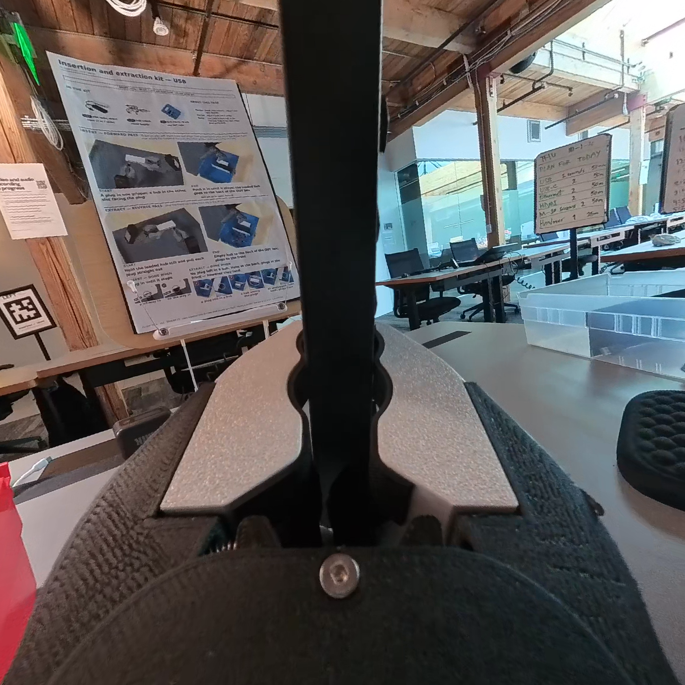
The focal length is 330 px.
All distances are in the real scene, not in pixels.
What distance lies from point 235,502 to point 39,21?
4.794m

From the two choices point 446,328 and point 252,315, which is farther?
point 446,328

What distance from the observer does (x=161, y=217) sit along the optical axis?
0.533 meters

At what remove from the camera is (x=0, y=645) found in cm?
15.8

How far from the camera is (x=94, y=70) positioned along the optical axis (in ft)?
1.719

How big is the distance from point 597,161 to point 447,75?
14.362 ft

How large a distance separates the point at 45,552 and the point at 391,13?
4741 millimetres

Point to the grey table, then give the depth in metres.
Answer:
(565, 403), 0.391 metres

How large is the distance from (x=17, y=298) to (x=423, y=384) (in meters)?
3.057

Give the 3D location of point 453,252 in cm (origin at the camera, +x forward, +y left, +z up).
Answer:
(414.8, -139.4, 113.2)

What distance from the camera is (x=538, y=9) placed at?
3.403m

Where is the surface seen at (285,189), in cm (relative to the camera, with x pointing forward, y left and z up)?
(491.4, 84.1, 226.8)

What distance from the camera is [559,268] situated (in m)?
3.934

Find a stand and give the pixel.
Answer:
(172,196)

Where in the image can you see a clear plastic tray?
(636,323)

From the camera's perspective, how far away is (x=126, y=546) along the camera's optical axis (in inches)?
2.20

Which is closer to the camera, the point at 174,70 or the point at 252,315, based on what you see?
the point at 252,315

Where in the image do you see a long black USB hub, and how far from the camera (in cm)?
[330,162], 7.7 cm

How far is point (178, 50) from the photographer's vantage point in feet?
11.562

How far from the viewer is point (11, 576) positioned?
201 millimetres

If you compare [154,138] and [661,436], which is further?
[154,138]
